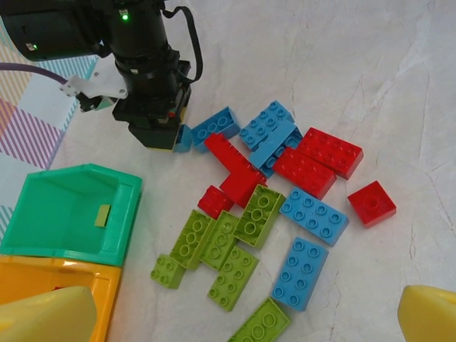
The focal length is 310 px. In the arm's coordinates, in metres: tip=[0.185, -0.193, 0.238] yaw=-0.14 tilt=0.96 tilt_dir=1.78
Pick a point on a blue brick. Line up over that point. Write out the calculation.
Blue brick: pixel (223, 122)
Spot straight below the gripper: (352, 316)
Offset right in the image ~ -0.125 m
Offset up in the image ~ 0.238 m
Image right, in the arm's axes = (cos(yaw), sin(yaw)) = (cos(-0.14), sin(-0.14)) = (0.990, -0.140)
Image up, in the arm's axes = (-sin(yaw), cos(yaw)) = (0.140, 0.990)
Move = offset right * image right + offset up * image up = -0.125 * (0.990, -0.140) + 0.238 * (0.140, 0.990) = (-0.090, 0.253) m
Goal = tip + move = (0.185, -0.193) + (-0.090, 0.253) = (0.095, 0.060) m
Length of the move = sqrt((-0.090)**2 + 0.253**2) = 0.269 m
Lined up to begin with (within 0.02 m)? 0.269 >= 0.02, so no
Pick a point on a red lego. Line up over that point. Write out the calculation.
Red lego: pixel (371, 204)
Spot straight below the gripper: (352, 316)
Offset right in the image ~ 0.035 m
Offset up in the image ~ 0.096 m
Image right, in the arm's axes = (cos(yaw), sin(yaw)) = (cos(-0.14), sin(-0.14)) = (0.990, -0.140)
Image up, in the arm's axes = (-sin(yaw), cos(yaw)) = (0.140, 0.990)
Move = offset right * image right + offset up * image up = 0.035 * (0.990, -0.140) + 0.096 * (0.140, 0.990) = (0.048, 0.090) m
Goal = tip + move = (0.185, -0.193) + (0.048, 0.090) = (0.233, -0.103) m
Length of the move = sqrt(0.048**2 + 0.090**2) = 0.102 m
Lined up to begin with (within 0.02 m)? 0.102 >= 0.02, so no
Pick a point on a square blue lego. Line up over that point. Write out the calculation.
Square blue lego: pixel (304, 262)
Spot straight below the gripper: (352, 316)
Offset right in the image ~ -0.034 m
Offset up in the image ~ 0.049 m
Image right, in the arm's axes = (cos(yaw), sin(yaw)) = (cos(-0.14), sin(-0.14)) = (0.990, -0.140)
Image up, in the arm's axes = (-sin(yaw), cos(yaw)) = (0.140, 0.990)
Move = offset right * image right + offset up * image up = -0.034 * (0.990, -0.140) + 0.049 * (0.140, 0.990) = (-0.027, 0.053) m
Goal = tip + move = (0.185, -0.193) + (-0.027, 0.053) = (0.158, -0.140) m
Length of the move = sqrt((-0.027)**2 + 0.053**2) = 0.059 m
Lined up to begin with (within 0.02 m)? 0.059 >= 0.02, so no
